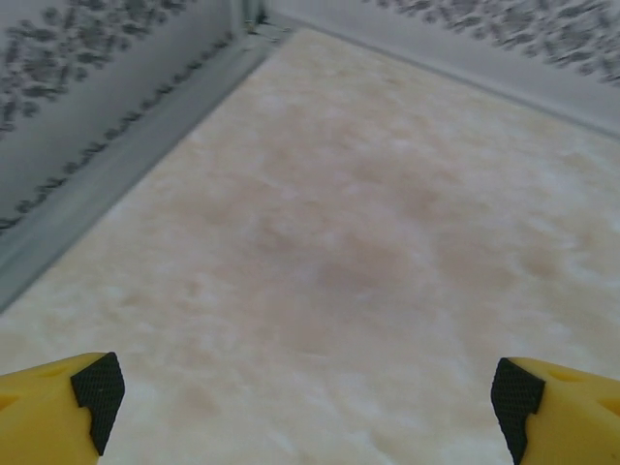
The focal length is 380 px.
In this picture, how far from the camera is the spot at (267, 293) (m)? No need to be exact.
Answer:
0.30
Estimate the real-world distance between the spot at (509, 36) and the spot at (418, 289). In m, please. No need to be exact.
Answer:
0.32
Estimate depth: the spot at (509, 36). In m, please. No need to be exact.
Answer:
0.42
